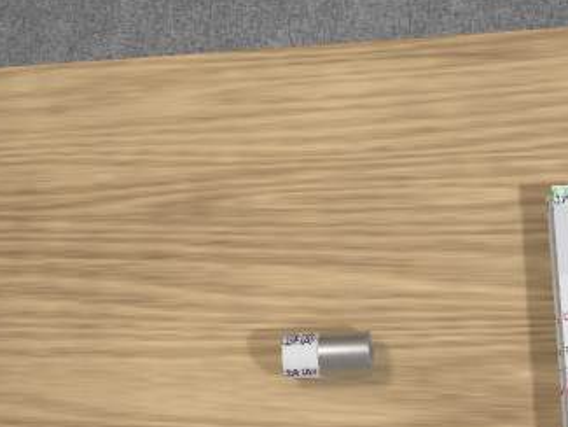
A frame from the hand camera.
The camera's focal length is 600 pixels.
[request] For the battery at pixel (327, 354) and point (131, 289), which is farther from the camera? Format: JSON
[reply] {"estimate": "point (131, 289)"}
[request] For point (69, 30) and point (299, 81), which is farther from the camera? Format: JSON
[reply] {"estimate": "point (69, 30)"}
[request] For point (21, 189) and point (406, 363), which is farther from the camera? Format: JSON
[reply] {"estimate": "point (21, 189)"}
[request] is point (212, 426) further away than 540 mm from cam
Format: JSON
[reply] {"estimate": false}
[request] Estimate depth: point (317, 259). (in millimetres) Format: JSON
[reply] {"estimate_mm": 377}
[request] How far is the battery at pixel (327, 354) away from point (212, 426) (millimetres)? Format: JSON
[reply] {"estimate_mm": 89}
